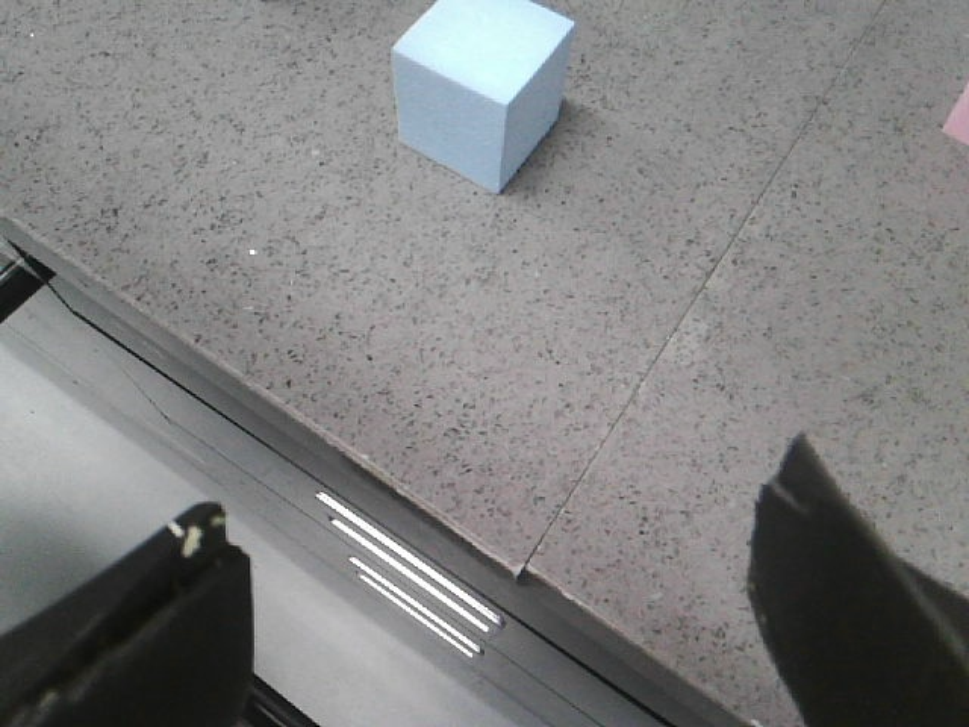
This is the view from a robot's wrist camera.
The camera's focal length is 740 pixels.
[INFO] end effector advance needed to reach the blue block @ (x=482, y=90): 9.1 in
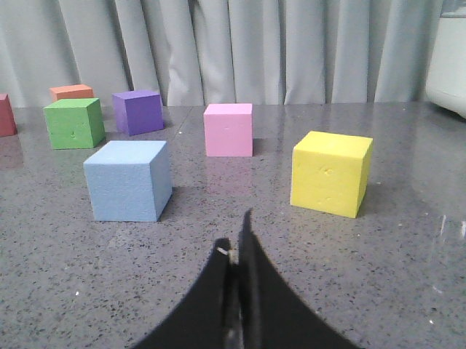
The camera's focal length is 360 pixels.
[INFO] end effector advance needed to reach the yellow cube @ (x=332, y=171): 7.9 in
